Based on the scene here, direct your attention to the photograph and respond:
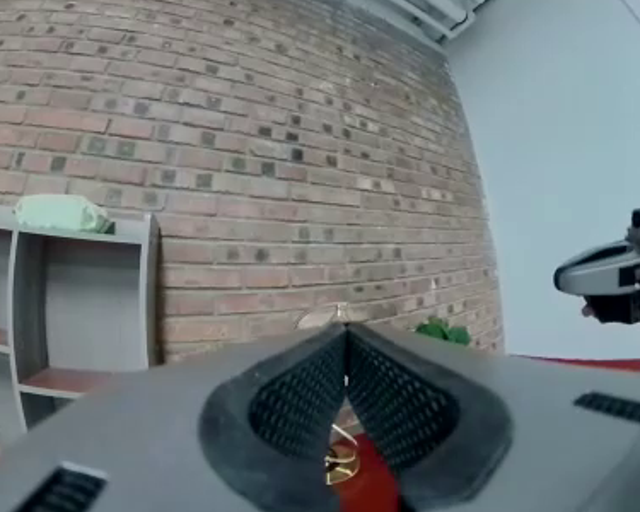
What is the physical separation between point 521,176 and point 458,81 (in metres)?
0.764

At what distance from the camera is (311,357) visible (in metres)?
0.094

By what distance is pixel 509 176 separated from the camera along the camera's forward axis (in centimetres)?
107.2

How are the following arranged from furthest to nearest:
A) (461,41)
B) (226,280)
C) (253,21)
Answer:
(461,41), (253,21), (226,280)

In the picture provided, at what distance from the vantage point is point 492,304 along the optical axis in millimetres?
1116

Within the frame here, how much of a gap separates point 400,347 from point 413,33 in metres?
1.818

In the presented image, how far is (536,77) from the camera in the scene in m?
0.835

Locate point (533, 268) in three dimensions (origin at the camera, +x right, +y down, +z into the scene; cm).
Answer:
(99.5, 10.8, 101.2)

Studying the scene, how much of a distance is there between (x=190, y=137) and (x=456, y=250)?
1.061 metres

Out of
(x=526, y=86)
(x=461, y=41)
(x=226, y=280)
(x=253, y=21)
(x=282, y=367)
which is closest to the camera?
(x=282, y=367)

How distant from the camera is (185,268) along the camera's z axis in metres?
0.577

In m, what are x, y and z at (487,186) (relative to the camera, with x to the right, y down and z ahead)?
(0.903, -0.340, 1.189)

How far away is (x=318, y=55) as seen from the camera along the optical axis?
0.794 meters

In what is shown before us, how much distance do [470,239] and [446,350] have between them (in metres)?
1.192

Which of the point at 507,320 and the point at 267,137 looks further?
the point at 507,320

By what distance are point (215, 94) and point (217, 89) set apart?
21 mm

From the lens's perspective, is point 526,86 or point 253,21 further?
point 526,86

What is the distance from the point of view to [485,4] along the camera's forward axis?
3.089 feet

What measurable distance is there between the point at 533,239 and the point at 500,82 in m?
0.884

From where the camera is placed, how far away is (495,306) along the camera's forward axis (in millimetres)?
1130

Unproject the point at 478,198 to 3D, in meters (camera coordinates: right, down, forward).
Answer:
(0.818, -0.267, 1.163)

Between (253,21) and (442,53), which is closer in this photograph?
(253,21)

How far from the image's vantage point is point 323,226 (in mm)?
748
